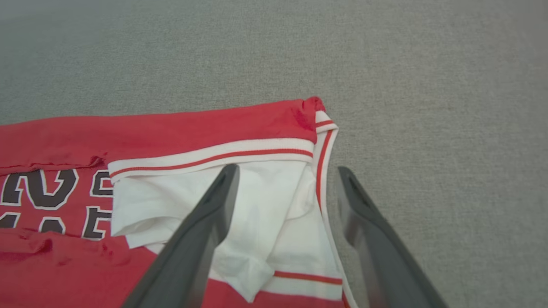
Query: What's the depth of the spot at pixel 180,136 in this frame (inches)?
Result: Roughly 7.9 in
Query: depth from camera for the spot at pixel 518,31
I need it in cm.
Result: Roughly 21.5 cm
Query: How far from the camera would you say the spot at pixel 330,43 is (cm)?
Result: Roughly 23.4 cm
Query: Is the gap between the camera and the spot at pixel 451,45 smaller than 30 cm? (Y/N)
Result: Y
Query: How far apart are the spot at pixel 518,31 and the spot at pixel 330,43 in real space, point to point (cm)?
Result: Roughly 18.5 cm
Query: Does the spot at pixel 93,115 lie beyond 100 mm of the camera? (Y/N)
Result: Y
